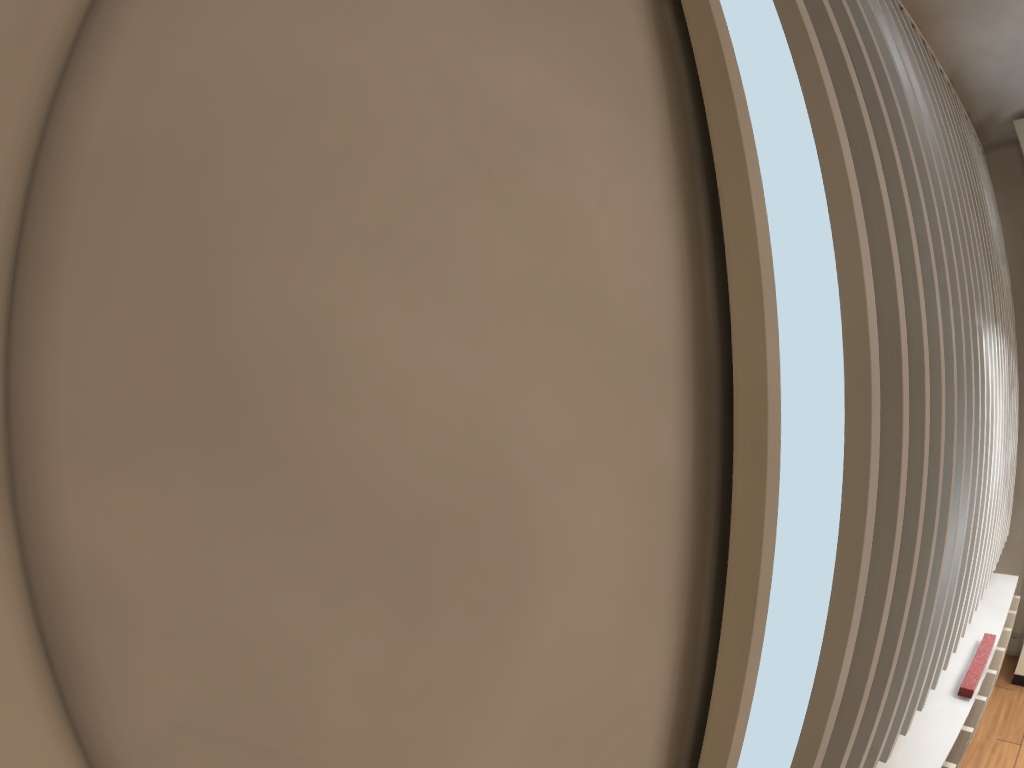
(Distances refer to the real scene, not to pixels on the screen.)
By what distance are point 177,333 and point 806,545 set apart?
0.646 m

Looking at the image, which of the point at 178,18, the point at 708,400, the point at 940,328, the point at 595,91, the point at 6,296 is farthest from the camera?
the point at 940,328

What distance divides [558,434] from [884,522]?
1.296 feet

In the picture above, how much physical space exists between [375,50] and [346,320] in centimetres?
21.5

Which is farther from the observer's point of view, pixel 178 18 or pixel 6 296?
pixel 178 18

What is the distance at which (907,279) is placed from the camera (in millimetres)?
483

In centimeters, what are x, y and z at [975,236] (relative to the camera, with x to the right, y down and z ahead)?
(116.7, -37.1, 83.1)

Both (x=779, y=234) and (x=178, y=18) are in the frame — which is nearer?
(x=178, y=18)

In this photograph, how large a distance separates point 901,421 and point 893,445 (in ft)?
0.091

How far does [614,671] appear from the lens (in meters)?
0.408

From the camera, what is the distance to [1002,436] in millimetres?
1024

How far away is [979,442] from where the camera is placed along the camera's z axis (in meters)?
0.725

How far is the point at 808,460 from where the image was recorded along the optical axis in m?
0.499

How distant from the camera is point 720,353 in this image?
479mm

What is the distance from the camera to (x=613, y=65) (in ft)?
1.401

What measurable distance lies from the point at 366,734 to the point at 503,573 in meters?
0.168

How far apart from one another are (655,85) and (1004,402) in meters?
1.654

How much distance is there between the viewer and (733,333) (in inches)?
17.01

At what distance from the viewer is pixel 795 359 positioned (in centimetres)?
48.6

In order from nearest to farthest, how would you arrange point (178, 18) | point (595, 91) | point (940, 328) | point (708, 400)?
1. point (178, 18)
2. point (595, 91)
3. point (708, 400)
4. point (940, 328)

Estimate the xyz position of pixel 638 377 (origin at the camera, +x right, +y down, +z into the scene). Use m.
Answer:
(0.109, -0.006, 0.423)

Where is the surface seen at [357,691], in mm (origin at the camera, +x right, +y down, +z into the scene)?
(-110, 220, 298)

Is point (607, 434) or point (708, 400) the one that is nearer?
point (607, 434)
